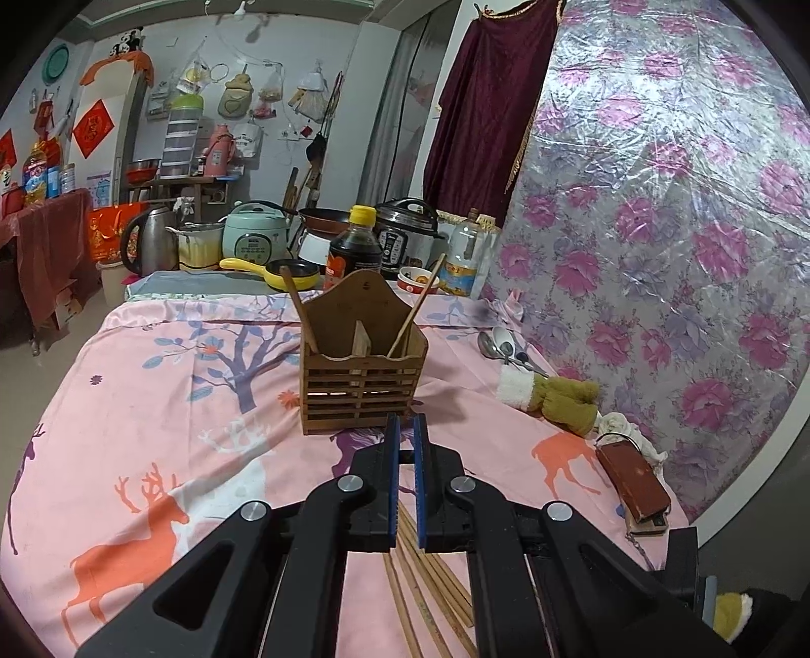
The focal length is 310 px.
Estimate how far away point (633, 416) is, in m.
0.510
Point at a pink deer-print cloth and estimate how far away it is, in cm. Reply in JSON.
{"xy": [177, 405], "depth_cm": 33.5}
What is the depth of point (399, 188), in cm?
224.5
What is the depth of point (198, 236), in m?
0.747
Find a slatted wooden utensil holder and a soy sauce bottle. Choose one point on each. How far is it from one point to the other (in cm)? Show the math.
Slatted wooden utensil holder: at (362, 365), depth ≈ 35.1 cm
Soy sauce bottle: at (355, 248), depth ≈ 38.1 cm
Offset across the image ≈ 14.7 cm
Depth offset = 38.1 - 35.1 = 3.0 cm
Straight-line distance = √(offset across the image² + depth offset²) = √(14.7² + 3.0²) = 15.0 cm
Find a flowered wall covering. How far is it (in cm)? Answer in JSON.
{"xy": [658, 228], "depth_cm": 42.3}
